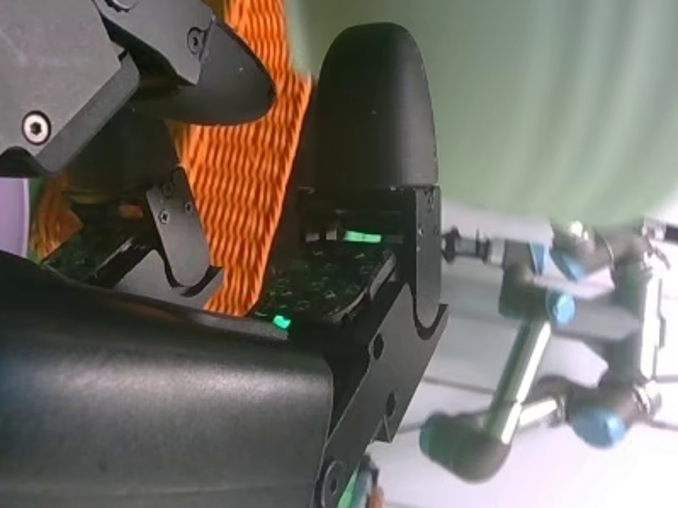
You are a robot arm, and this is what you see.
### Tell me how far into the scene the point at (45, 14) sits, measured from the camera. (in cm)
It's about 8.2 cm away.

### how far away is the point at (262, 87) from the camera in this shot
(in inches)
The depth is 5.1 in.

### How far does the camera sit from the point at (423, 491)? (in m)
Roughly 1.961 m.

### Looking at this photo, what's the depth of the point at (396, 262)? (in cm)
Around 12.3 cm.

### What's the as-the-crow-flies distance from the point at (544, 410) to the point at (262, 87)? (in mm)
About 1681 mm apart.

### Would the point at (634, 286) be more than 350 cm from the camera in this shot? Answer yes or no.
No

